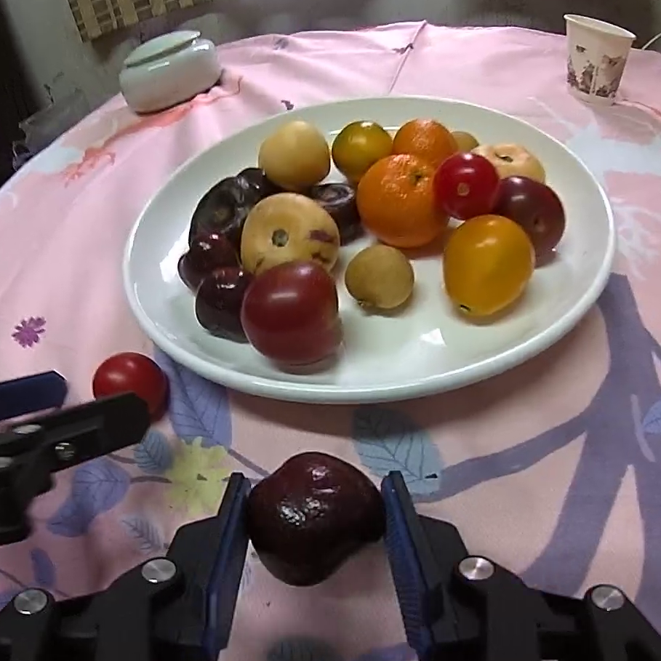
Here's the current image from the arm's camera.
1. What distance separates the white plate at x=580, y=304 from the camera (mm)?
143 mm
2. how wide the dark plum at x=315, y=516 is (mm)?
35 mm
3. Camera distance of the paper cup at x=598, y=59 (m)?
0.276 m
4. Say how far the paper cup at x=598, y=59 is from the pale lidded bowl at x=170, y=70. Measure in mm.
476 mm
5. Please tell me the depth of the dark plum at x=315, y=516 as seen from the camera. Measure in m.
0.103 m
